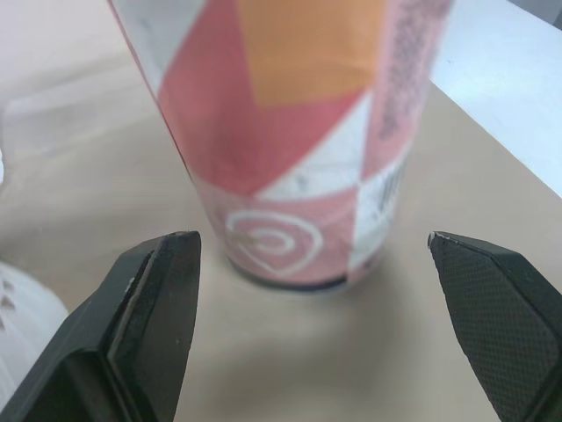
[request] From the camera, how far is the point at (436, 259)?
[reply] about 9.8 cm
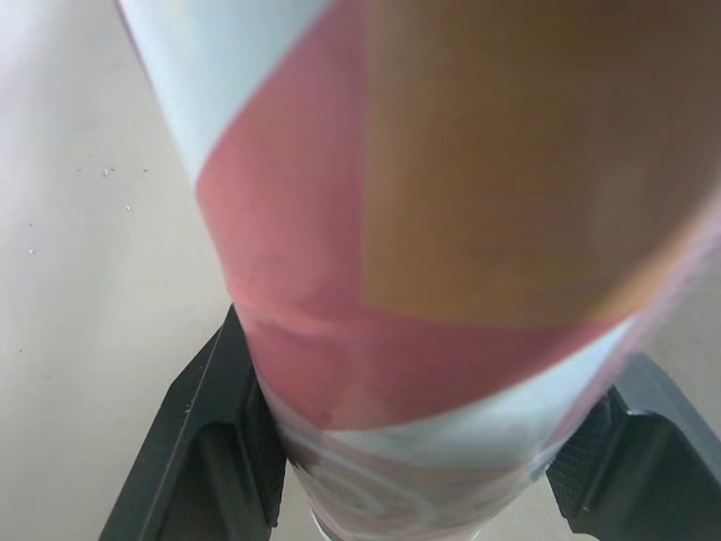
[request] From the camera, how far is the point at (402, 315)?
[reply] about 5.4 cm
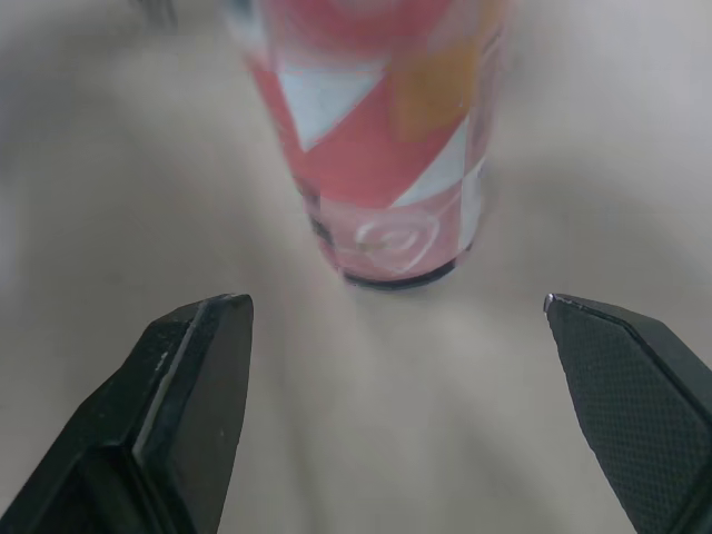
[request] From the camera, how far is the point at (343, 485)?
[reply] about 12.6 cm
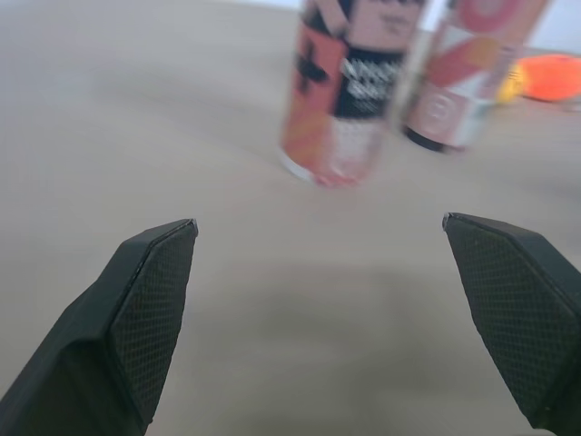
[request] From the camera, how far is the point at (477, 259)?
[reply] about 8.6 cm
